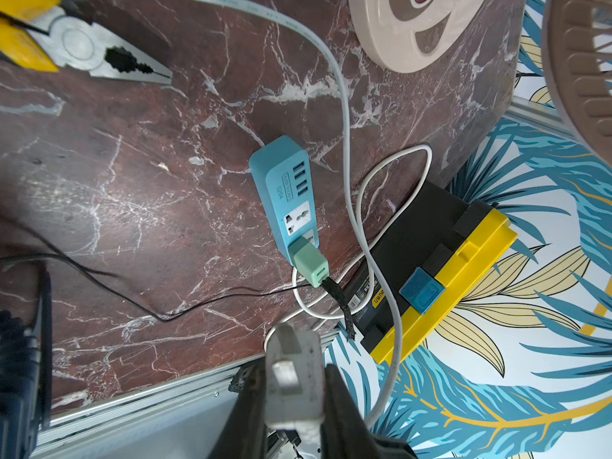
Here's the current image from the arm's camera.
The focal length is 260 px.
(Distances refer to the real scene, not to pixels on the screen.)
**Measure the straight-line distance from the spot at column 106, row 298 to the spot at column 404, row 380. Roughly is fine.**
737 millimeters

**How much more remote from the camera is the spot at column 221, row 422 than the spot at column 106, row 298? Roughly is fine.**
382 millimeters

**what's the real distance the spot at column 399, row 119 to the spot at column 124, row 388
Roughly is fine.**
492 millimeters

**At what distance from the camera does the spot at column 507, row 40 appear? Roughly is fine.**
429 millimeters

